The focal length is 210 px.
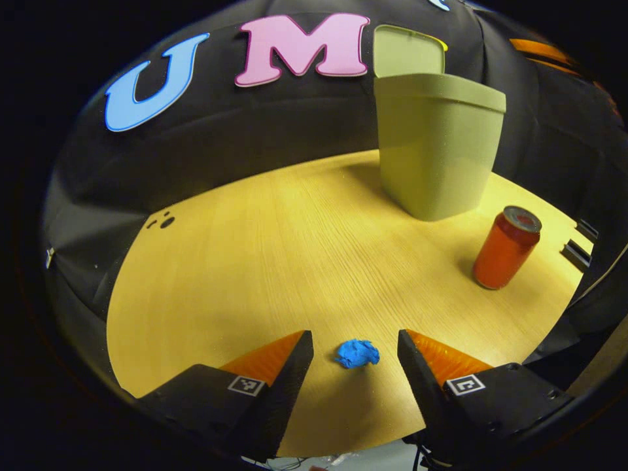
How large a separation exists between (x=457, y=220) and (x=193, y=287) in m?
0.47

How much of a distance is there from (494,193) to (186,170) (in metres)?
0.83

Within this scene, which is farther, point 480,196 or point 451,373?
point 480,196

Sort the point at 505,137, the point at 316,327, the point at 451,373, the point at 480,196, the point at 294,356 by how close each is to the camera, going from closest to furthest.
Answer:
the point at 451,373 < the point at 294,356 < the point at 316,327 < the point at 480,196 < the point at 505,137

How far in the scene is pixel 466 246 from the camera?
0.847ft

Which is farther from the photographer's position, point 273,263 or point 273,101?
point 273,101

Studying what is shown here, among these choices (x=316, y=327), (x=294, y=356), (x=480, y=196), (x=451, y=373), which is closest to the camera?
(x=451, y=373)

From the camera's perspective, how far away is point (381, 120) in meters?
0.32

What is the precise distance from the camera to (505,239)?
152mm

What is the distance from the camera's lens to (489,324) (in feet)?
0.51

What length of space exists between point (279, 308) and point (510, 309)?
29.6 cm

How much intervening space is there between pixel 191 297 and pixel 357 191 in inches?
15.57

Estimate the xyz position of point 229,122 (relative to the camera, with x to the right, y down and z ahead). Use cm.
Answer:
(-23.6, -33.1, 44.1)

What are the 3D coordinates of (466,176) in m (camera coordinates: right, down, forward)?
(0.238, -0.112, 0.259)

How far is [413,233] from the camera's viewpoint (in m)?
0.31

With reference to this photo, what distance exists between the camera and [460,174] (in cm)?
25.4

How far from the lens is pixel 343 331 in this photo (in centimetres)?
20.3

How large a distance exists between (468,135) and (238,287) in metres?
0.41

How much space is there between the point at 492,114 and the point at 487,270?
0.890 ft

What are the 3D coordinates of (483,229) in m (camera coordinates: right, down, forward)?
(0.293, -0.015, 0.278)

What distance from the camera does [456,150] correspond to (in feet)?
0.73

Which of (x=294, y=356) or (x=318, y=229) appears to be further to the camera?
(x=318, y=229)

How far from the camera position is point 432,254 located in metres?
0.26
